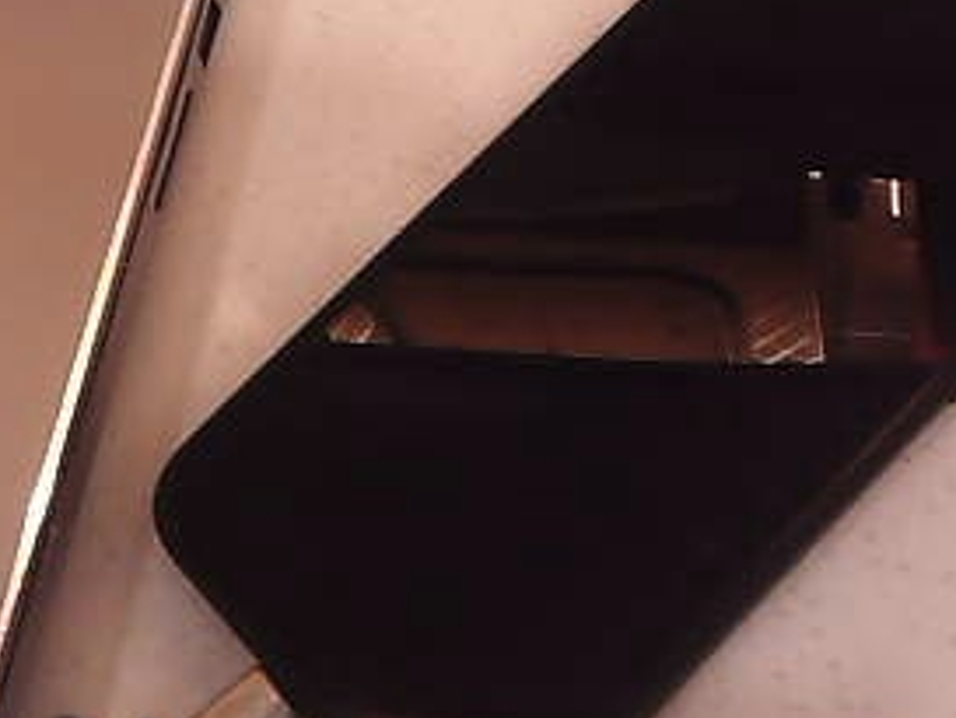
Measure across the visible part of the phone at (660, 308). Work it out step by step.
Real size ≈ 8.1 cm
Endpoints: (496, 144), (852, 500)
Apparent size = √((852 − 496)² + (500 − 144)²) = 503 px
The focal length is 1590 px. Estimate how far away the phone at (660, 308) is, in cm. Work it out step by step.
Distance = focal length × real size / apparent size = 1590 × 8.1 / 503 = 25.6 cm
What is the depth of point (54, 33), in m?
0.299
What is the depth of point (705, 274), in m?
0.248
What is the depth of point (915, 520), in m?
0.230
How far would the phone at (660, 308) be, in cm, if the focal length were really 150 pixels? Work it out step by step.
Distance = focal length × real size / apparent size = 150 × 8.1 / 503 = 2.4 cm
